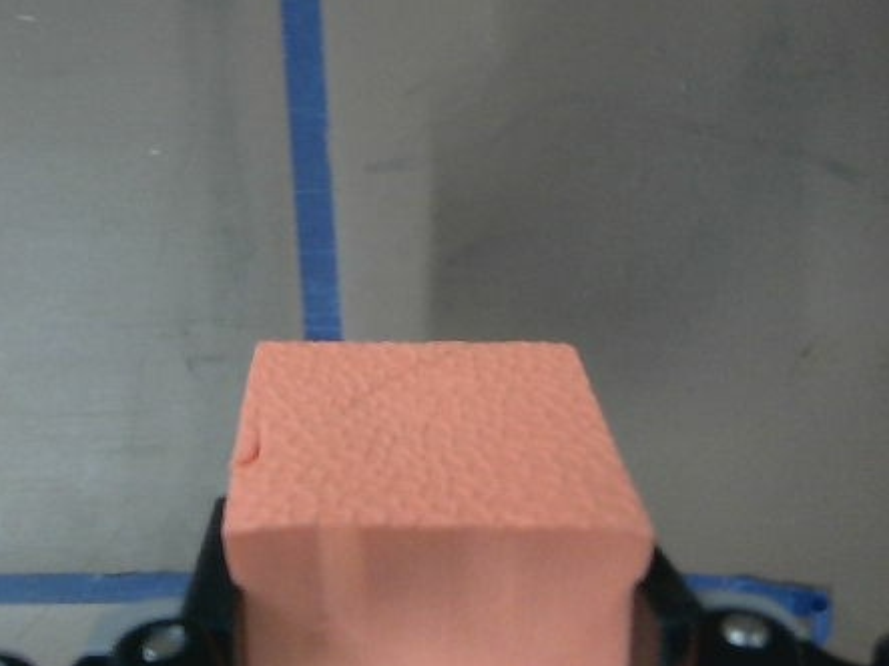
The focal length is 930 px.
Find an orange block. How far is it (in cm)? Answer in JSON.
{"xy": [436, 522], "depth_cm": 11.9}
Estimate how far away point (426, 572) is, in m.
0.12
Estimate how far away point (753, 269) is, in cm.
23.3
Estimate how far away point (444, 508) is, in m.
0.12
